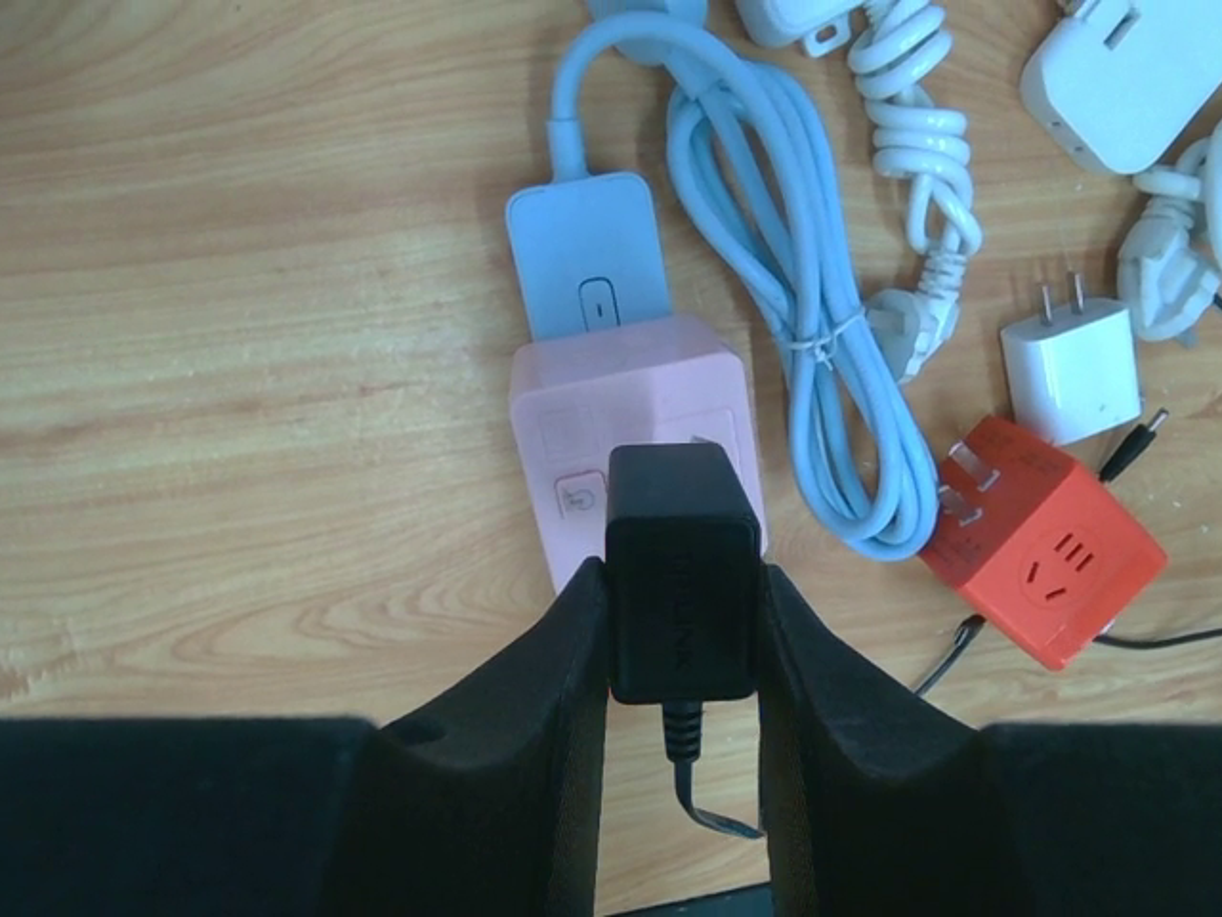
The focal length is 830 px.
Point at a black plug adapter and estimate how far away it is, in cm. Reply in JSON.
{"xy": [682, 524], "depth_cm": 13.0}
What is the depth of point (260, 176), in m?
0.248
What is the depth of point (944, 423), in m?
0.319
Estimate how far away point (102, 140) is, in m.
0.237
